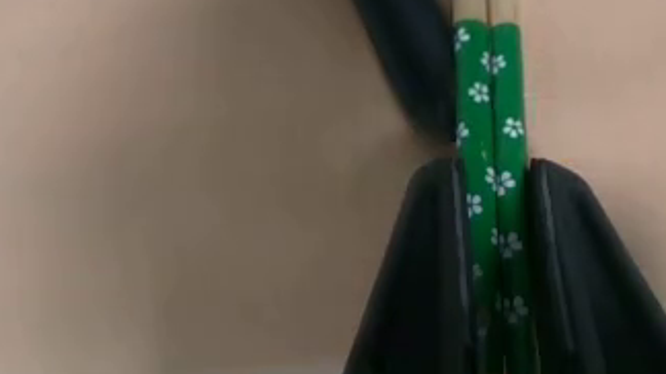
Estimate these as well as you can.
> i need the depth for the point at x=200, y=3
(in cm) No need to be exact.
About 20 cm
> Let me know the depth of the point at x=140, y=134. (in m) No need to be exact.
About 0.19 m
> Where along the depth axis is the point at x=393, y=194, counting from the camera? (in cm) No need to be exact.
About 17 cm
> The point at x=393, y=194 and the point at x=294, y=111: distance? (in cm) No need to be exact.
About 3 cm
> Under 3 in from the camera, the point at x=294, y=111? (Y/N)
N
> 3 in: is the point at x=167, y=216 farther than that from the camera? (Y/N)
Y
